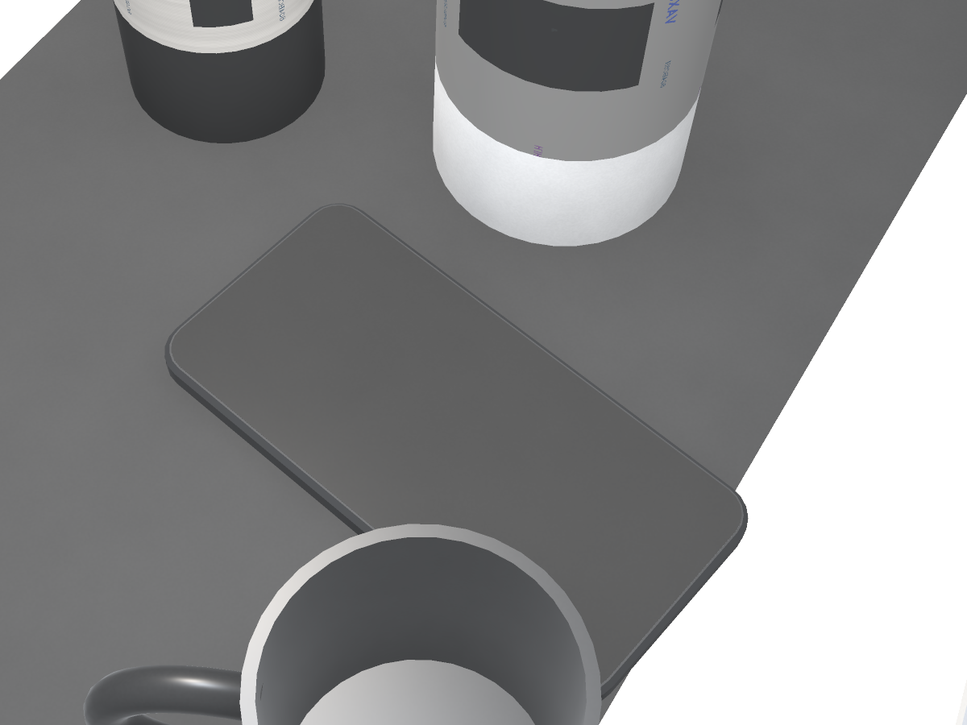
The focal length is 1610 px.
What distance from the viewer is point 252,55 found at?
45.4 centimetres

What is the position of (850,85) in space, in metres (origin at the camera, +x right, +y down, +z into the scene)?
(0.115, -0.087, 0.507)

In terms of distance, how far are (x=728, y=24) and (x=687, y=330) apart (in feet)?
0.388

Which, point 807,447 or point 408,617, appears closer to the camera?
point 408,617

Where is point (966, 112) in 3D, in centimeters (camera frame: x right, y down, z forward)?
(15.1, -7.8, 50.4)

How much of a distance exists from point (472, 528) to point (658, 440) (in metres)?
0.056

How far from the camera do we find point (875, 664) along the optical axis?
0.409 metres

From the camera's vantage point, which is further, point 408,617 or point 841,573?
point 841,573

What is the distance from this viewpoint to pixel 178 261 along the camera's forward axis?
1.514 ft

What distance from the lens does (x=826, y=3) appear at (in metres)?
0.525

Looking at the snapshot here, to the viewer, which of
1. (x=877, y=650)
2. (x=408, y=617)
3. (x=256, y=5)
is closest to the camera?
(x=408, y=617)

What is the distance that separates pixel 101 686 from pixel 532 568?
0.093 m

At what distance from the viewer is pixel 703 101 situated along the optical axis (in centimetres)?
50.1

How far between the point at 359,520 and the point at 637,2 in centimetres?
14.7

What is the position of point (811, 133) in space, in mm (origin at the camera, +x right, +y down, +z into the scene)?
(101, -71, 496)

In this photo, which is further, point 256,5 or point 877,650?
point 256,5

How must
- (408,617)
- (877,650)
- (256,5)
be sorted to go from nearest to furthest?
(408,617)
(877,650)
(256,5)

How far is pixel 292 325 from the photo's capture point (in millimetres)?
442

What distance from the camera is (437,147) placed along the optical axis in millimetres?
474

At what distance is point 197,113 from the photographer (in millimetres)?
473

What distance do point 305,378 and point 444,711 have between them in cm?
9.8

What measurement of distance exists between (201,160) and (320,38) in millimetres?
51

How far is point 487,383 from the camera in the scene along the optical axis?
0.436m
